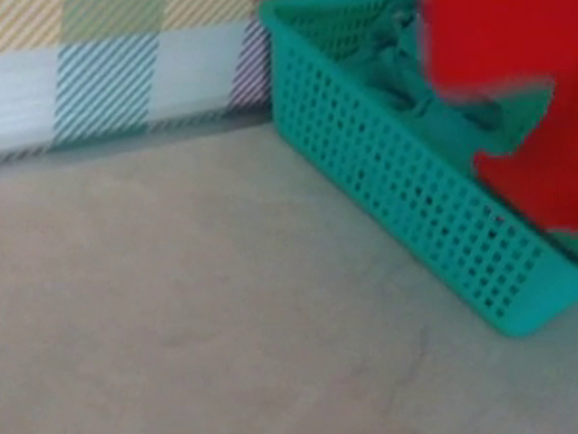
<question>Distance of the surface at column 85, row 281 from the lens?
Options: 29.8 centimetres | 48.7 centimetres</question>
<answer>48.7 centimetres</answer>
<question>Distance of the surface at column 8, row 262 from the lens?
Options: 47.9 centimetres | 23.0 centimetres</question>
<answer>47.9 centimetres</answer>
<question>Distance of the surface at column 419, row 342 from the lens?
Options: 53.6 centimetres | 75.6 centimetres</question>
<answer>53.6 centimetres</answer>
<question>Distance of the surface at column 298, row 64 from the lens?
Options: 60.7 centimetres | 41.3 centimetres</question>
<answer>60.7 centimetres</answer>
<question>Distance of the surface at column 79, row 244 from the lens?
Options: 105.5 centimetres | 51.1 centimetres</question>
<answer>51.1 centimetres</answer>
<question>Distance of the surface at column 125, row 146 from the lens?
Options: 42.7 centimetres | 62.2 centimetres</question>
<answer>62.2 centimetres</answer>
